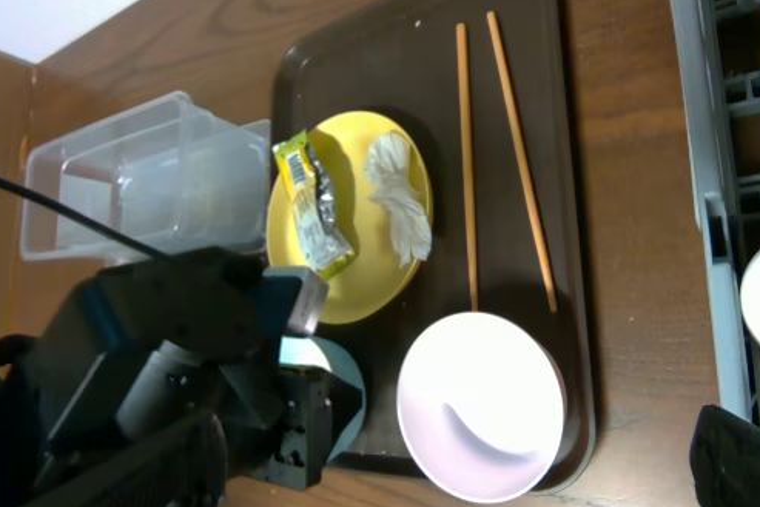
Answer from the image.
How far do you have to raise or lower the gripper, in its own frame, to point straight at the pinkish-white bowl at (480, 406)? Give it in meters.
down: 0.168 m

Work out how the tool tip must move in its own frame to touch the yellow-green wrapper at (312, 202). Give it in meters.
left: 0.120 m / down: 0.056 m / forward: 0.344 m

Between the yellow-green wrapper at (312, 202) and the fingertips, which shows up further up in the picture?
the yellow-green wrapper at (312, 202)

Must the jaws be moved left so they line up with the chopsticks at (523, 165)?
no

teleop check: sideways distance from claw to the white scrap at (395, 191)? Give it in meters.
left: 0.043 m

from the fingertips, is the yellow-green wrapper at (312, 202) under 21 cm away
no

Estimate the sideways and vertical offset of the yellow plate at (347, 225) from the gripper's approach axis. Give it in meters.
left: 0.092 m / down: 0.079 m

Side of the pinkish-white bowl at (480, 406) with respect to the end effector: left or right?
right

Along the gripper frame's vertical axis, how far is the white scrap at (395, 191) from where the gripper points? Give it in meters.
down: 0.035 m

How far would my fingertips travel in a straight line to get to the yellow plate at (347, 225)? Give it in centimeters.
around 36.9 cm

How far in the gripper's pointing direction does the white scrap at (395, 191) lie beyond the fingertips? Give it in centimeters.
around 30.5 cm

